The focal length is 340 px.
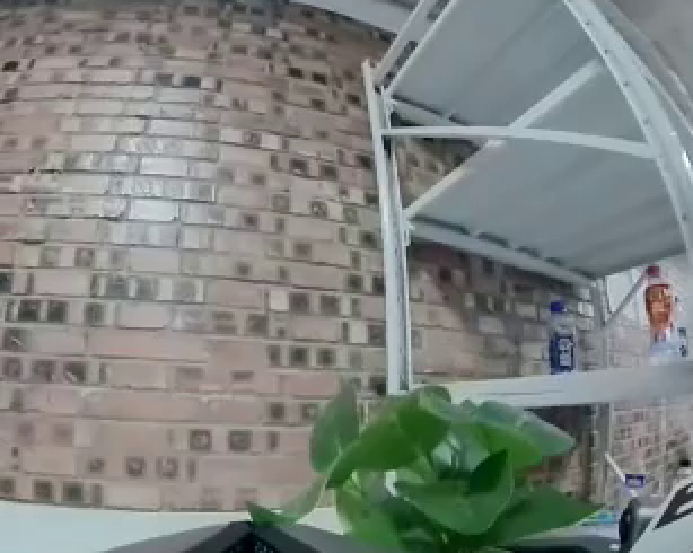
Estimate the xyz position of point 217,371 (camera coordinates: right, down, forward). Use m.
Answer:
(-0.251, 0.183, 0.620)

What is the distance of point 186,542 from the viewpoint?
69 mm

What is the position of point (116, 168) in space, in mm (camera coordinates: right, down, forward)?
(-501, -276, 671)

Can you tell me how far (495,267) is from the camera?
108.4 cm

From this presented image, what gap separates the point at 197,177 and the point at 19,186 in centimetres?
41.8

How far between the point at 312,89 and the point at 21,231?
0.87 m

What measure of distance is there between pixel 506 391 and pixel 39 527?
0.79 m

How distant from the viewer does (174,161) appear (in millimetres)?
738

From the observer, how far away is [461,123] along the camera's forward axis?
118.9 cm

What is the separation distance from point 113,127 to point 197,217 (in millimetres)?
331

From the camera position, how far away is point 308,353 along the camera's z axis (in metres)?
0.72

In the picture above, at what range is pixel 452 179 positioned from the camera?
2.472 feet

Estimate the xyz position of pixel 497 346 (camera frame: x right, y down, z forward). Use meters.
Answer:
(0.448, 0.187, 0.992)

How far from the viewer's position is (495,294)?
1049 mm

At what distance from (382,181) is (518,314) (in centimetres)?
58.7

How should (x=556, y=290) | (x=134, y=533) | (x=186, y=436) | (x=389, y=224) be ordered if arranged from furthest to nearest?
(x=556, y=290)
(x=389, y=224)
(x=186, y=436)
(x=134, y=533)

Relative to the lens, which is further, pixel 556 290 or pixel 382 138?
pixel 556 290

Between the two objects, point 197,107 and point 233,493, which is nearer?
point 233,493

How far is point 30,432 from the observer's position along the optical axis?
41.1 centimetres

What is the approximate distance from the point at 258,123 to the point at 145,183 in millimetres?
343

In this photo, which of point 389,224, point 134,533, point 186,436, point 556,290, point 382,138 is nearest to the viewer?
point 134,533

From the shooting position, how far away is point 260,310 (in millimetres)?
705

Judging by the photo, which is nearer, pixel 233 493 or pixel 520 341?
pixel 233 493
